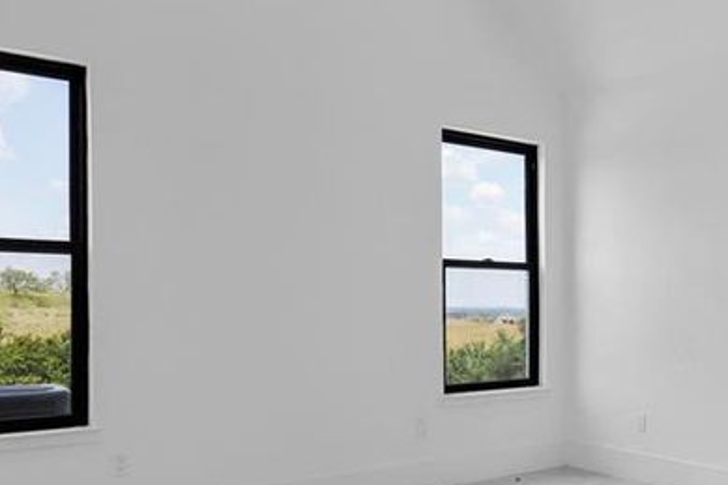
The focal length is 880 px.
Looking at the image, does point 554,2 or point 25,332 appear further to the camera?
point 554,2

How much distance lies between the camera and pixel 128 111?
442cm

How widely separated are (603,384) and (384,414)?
148cm

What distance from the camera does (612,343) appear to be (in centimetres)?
541

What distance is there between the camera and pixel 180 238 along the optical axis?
4.50m

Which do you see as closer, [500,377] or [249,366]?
[249,366]

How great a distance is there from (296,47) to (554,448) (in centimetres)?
300

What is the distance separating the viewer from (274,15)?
4794mm

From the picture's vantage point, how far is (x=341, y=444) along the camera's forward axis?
488 centimetres

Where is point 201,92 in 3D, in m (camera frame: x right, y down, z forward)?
(-0.75, -0.72, 4.59)

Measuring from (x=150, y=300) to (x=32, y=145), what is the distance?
33.3 inches

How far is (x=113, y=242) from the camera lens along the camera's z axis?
4.34 meters

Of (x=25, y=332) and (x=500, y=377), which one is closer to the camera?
(x=25, y=332)

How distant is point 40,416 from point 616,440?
127 inches

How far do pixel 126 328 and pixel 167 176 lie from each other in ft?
2.43

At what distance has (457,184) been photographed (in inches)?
220

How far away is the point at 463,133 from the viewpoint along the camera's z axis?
5543mm

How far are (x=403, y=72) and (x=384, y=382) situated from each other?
179 centimetres

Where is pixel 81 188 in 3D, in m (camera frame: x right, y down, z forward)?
(-1.25, -0.24, 4.40)

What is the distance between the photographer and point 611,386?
5.41m

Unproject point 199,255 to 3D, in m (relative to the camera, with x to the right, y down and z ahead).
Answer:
(-0.77, 0.07, 4.54)
